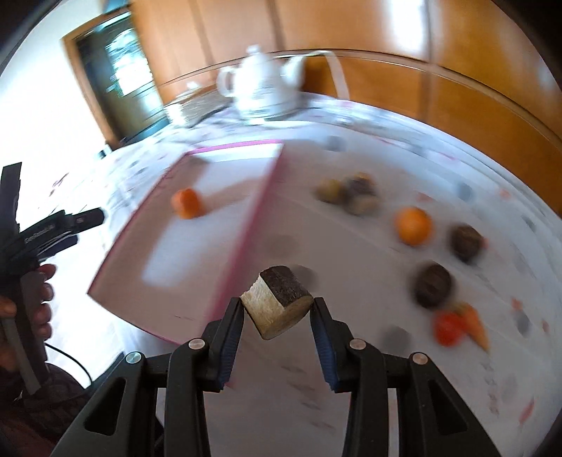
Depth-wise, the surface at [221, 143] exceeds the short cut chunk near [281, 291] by 28.9 centimeters.
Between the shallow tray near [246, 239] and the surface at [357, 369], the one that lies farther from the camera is the shallow tray near [246, 239].
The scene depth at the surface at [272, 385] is 13.7 centimeters.
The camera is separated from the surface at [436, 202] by 22.0 centimeters.
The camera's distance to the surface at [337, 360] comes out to 6.8 centimeters.
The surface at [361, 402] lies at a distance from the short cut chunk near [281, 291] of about 6.2 centimeters.
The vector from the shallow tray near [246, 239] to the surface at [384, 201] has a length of 16.8 centimeters.
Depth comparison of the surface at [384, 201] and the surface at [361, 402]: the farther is the surface at [384, 201].
